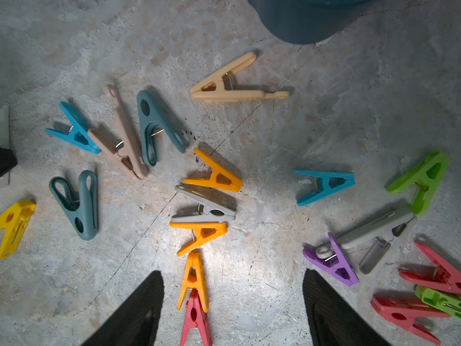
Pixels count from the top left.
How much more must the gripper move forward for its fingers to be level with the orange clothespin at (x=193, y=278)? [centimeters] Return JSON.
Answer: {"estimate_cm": 5.4}
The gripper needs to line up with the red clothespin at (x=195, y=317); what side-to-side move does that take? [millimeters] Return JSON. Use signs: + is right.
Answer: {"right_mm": -30}
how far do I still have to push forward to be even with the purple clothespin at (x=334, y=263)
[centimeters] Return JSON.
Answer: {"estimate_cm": 5.0}
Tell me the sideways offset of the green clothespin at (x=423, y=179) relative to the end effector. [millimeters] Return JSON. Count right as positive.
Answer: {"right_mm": 152}
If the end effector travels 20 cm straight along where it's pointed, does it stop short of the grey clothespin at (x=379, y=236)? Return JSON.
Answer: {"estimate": false}
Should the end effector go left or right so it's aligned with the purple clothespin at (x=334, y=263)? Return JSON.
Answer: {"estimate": "right"}
